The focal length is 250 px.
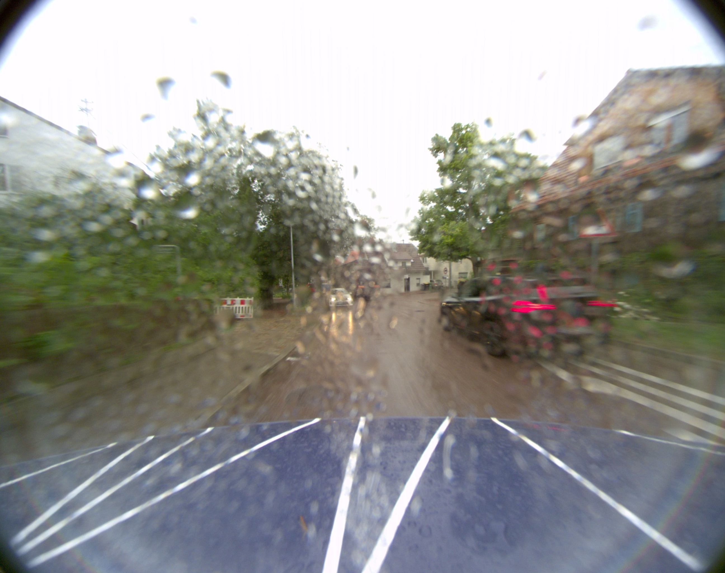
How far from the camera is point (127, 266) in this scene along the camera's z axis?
10738 millimetres

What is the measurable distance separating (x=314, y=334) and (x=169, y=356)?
474cm

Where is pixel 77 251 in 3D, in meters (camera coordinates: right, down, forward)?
(-11.58, -1.53, 10.29)

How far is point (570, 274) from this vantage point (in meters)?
12.2

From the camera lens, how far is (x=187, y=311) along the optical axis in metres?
5.48

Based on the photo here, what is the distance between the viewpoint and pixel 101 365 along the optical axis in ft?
11.8

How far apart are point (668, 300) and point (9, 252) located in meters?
23.6

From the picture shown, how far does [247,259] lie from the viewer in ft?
44.2

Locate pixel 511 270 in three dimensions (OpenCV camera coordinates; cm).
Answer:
(948, -118, 1637)

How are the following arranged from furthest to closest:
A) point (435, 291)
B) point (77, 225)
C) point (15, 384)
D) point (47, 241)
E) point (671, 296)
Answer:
point (435, 291), point (77, 225), point (47, 241), point (671, 296), point (15, 384)

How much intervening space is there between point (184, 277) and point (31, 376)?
9.50 m

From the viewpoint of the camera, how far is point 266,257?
56.4 feet

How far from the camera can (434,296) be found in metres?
28.9

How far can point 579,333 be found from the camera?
3.54 m

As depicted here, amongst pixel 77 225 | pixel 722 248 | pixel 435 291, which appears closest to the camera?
pixel 722 248

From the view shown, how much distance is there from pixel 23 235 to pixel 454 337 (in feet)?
53.2

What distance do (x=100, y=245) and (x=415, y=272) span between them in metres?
30.9

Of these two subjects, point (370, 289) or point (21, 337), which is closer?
point (21, 337)

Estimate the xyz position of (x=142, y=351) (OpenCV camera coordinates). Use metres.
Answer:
(-3.75, 1.05, 4.31)

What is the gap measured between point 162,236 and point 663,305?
20.2 meters

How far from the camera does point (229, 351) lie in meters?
6.62

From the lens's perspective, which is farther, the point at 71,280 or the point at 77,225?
the point at 77,225

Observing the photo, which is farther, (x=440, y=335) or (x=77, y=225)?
(x=77, y=225)
